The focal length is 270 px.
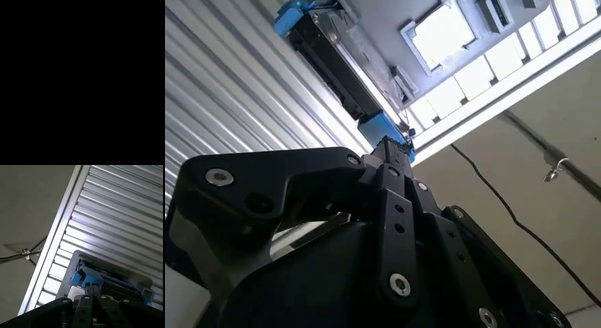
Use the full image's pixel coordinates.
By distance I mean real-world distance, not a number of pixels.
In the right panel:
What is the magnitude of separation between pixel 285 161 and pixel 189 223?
0.032 metres

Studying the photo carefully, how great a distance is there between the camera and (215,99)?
325 millimetres

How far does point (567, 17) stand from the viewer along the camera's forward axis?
0.907ft

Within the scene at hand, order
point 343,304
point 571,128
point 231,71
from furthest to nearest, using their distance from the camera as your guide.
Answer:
point 571,128
point 231,71
point 343,304

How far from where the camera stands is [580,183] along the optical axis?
1.362 ft

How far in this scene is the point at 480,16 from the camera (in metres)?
0.268

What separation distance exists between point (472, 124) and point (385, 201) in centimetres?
28.0

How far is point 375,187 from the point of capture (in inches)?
4.31

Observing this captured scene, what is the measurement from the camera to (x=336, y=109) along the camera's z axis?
33.2 centimetres

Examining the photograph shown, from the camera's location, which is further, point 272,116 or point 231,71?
point 272,116

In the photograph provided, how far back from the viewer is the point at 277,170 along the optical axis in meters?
0.085

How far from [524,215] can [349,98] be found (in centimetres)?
139.9

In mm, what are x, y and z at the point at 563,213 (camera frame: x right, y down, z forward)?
(878, 243, 1292)

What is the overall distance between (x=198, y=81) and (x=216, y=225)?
31.9 cm

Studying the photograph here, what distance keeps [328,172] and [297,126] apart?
0.872 ft

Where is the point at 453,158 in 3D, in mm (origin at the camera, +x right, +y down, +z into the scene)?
(324, -16, 1207)

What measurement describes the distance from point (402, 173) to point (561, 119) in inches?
45.25

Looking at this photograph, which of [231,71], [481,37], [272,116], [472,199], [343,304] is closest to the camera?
[343,304]

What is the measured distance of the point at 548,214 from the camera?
4.271 feet

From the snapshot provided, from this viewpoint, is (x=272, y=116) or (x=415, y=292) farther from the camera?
(x=272, y=116)

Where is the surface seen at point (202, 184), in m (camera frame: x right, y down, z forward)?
(-0.044, 0.006, 0.066)

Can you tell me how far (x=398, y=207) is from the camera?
9.5cm

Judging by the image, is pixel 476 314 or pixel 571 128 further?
pixel 571 128
